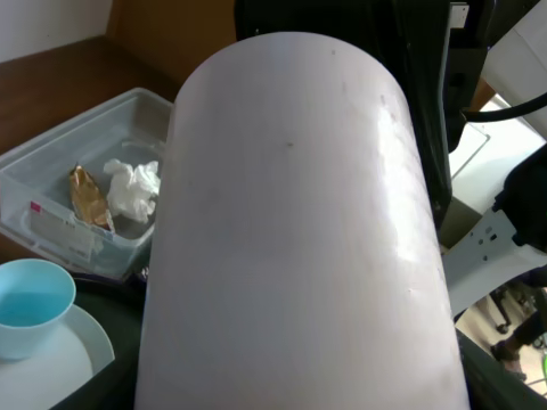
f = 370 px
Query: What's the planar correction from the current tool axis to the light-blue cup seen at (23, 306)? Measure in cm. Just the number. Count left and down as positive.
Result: (29.0, 18.7)
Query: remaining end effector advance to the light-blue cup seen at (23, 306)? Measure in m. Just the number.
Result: 0.222
